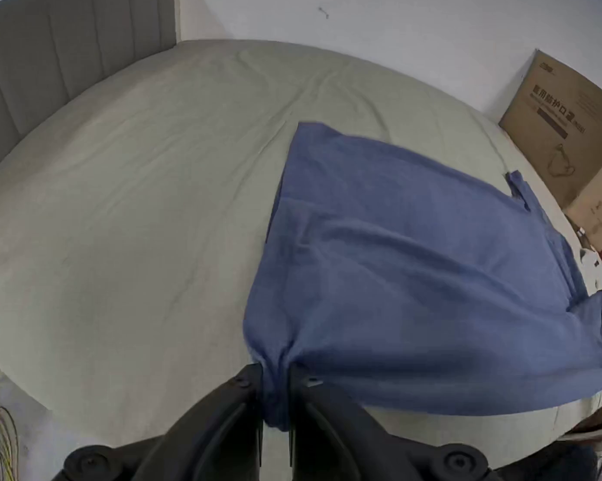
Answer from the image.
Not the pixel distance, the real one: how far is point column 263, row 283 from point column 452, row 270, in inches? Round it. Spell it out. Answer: Seven inches
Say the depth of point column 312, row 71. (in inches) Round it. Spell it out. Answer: Twenty-one inches
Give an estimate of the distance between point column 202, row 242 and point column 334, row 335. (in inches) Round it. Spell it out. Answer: Five inches
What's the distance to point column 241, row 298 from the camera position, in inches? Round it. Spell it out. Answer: Seven inches
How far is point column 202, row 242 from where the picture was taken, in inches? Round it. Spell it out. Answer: Seven inches
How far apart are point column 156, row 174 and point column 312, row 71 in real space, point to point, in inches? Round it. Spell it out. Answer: Nineteen inches
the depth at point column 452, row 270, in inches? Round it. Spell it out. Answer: Eight inches
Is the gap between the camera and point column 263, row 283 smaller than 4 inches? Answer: No
